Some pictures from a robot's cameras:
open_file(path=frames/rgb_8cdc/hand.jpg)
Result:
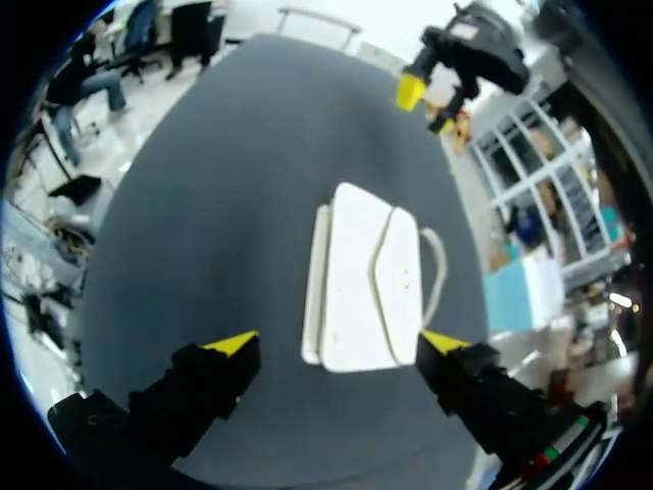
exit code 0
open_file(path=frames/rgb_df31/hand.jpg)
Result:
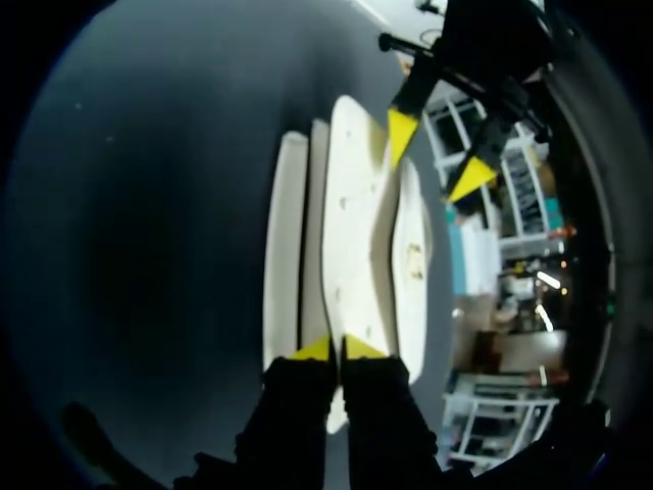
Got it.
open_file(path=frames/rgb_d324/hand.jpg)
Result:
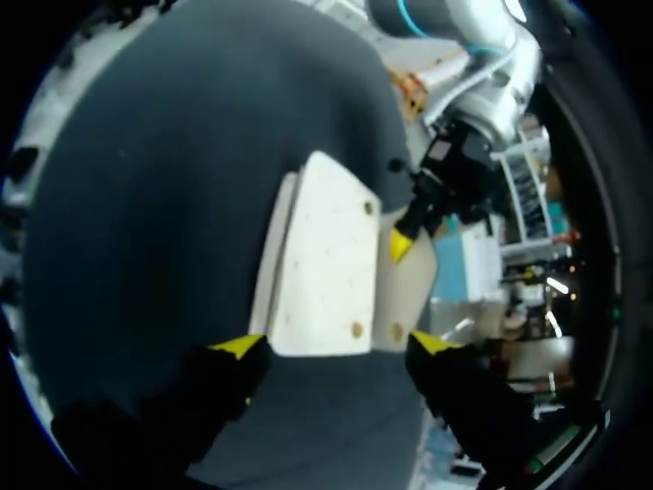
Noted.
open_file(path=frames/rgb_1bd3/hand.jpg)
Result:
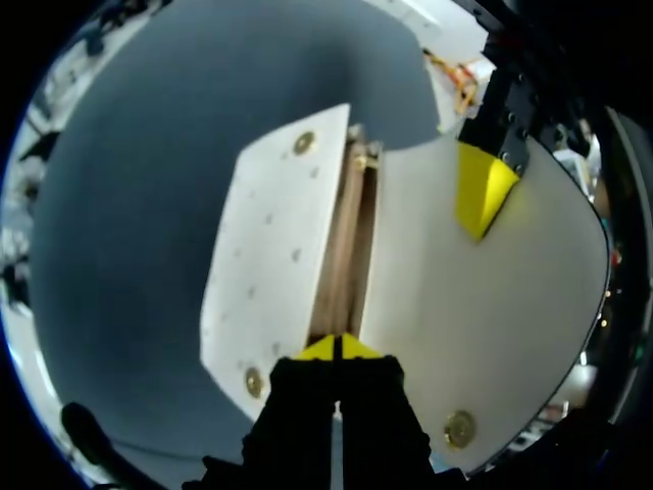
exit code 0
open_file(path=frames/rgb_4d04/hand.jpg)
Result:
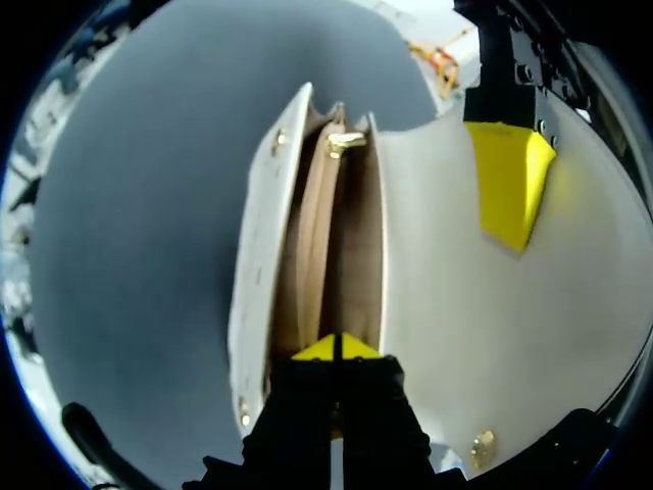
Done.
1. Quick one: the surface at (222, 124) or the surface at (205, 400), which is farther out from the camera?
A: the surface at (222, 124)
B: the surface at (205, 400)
A: the surface at (222, 124)
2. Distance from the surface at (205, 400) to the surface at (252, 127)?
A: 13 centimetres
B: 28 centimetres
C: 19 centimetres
B: 28 centimetres
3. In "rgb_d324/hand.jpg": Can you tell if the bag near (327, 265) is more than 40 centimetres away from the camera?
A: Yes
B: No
B: No
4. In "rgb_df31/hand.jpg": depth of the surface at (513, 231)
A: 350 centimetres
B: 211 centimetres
B: 211 centimetres
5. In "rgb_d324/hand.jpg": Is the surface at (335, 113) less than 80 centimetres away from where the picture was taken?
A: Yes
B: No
A: Yes
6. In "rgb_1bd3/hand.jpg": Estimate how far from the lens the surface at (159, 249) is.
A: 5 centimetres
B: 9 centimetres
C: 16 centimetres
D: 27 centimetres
C: 16 centimetres
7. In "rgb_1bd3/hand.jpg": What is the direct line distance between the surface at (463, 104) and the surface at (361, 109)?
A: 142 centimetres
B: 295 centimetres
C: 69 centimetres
B: 295 centimetres
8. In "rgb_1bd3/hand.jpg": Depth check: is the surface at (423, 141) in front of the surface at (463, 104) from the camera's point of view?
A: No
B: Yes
B: Yes
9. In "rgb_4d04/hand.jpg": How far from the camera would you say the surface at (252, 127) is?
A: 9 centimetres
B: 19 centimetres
B: 19 centimetres
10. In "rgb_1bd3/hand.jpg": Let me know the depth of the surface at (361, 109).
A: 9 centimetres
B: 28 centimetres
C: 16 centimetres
B: 28 centimetres
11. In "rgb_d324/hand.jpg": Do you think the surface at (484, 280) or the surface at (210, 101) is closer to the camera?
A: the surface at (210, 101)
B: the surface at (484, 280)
A: the surface at (210, 101)
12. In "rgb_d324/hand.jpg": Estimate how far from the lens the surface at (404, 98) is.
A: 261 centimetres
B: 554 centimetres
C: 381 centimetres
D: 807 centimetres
A: 261 centimetres
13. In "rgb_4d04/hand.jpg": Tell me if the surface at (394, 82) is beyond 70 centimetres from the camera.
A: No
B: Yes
A: No
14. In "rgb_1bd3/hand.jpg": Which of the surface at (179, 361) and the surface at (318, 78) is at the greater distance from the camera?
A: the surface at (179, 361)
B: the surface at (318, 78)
B: the surface at (318, 78)
